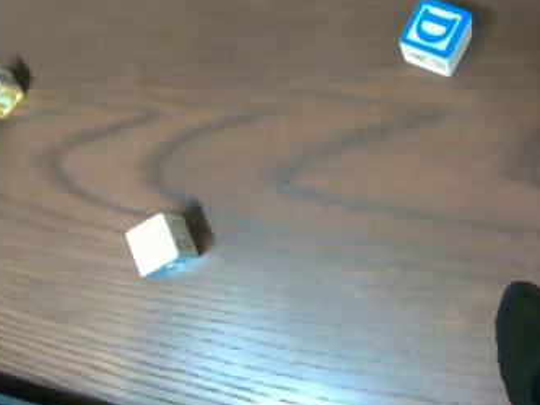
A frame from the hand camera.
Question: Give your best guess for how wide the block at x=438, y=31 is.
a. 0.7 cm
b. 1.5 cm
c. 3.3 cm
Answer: c.

